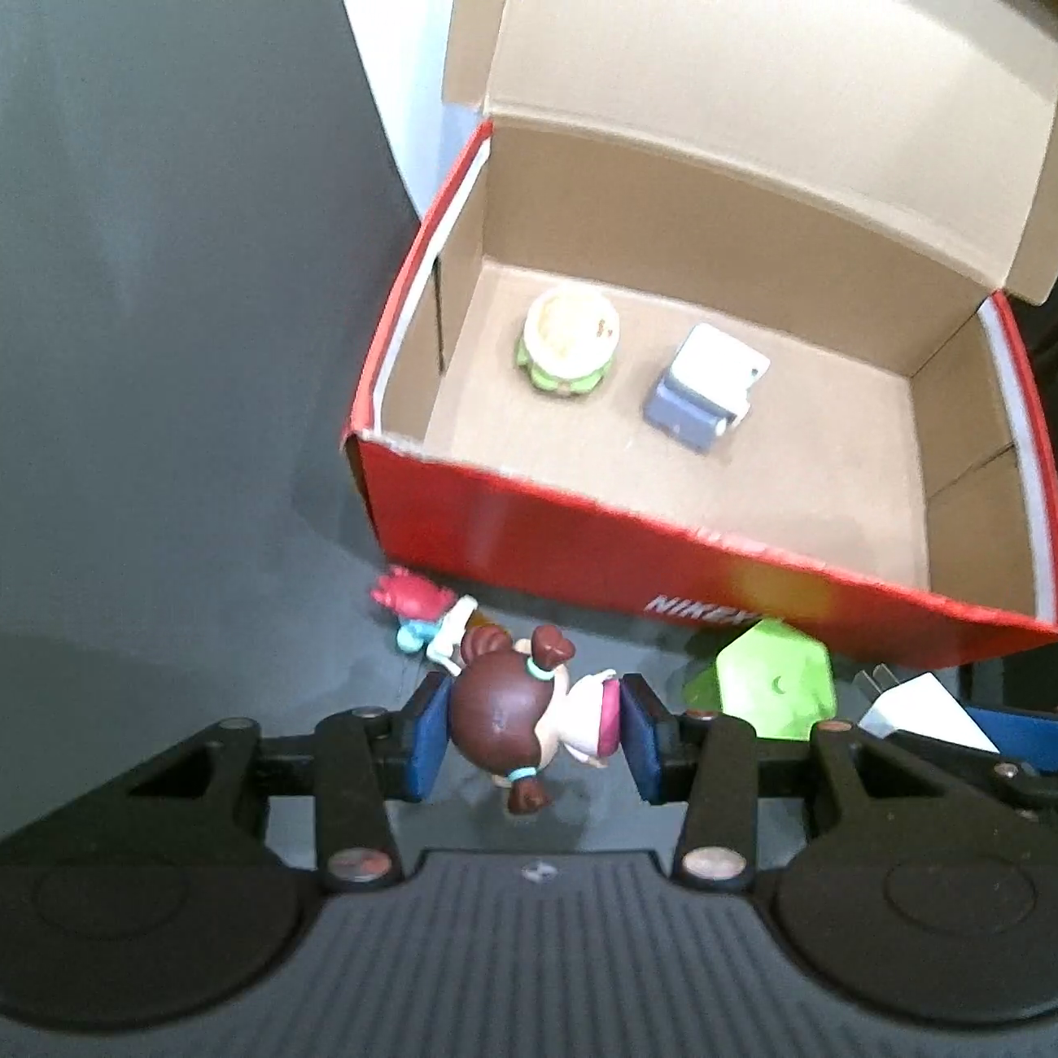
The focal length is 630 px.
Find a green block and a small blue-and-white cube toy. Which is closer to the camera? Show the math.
Green block: pixel (771, 677), depth ≈ 23.5 cm
Small blue-and-white cube toy: pixel (699, 395), depth ≈ 28.8 cm
Depths: 23.5 < 28.8
Closer to the camera: green block
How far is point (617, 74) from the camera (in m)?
0.237
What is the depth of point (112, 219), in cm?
12.6
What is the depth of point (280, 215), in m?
0.203
